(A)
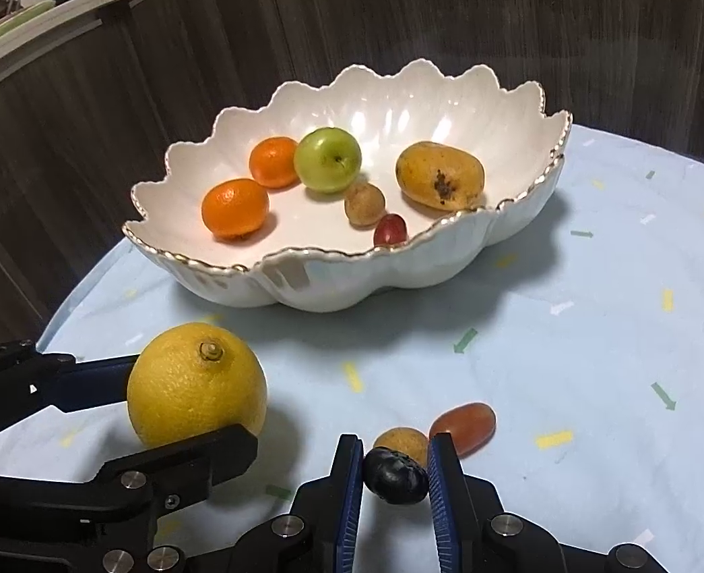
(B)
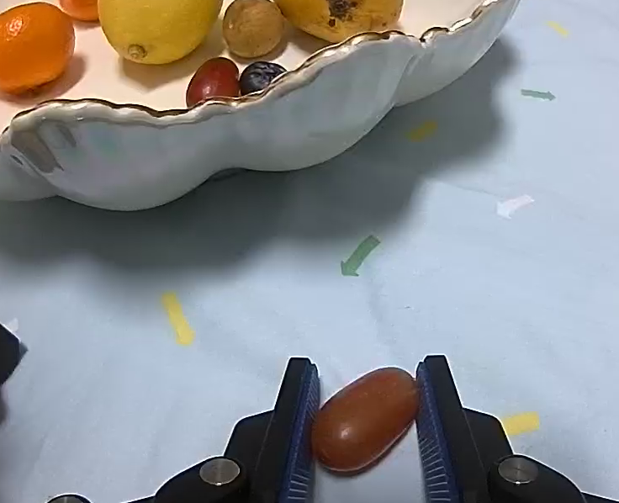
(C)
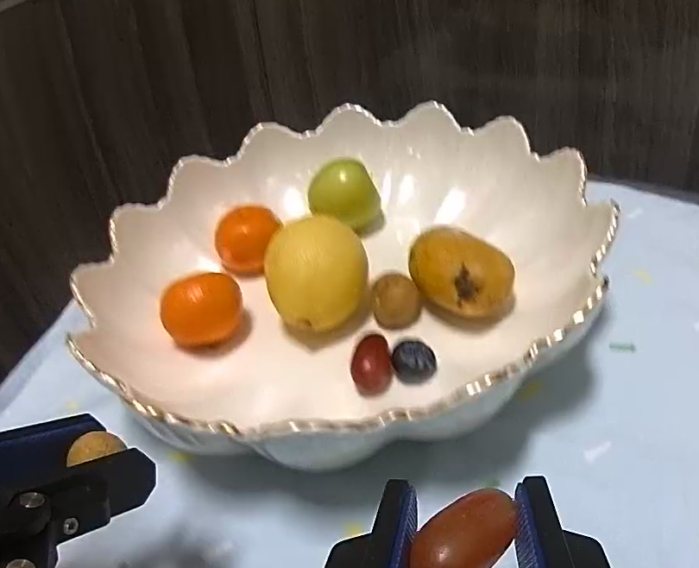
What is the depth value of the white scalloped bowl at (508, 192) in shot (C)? 31.7 cm
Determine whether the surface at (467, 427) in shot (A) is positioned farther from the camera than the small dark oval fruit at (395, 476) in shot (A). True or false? True
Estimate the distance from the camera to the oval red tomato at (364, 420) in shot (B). 10.7 cm
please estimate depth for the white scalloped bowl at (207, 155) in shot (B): 11.8 cm
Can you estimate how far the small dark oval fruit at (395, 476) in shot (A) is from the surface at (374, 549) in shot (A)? 4.8 cm
